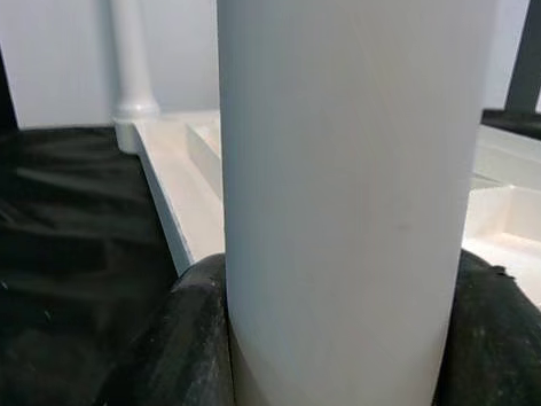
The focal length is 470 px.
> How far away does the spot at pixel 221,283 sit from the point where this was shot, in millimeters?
79 millimeters
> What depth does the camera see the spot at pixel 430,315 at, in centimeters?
6.8 centimeters
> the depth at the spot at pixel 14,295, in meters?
0.278 meters
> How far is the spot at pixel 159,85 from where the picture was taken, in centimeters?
64.3 centimeters
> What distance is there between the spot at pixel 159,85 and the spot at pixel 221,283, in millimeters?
608 millimeters
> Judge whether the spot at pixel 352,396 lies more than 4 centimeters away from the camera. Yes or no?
yes
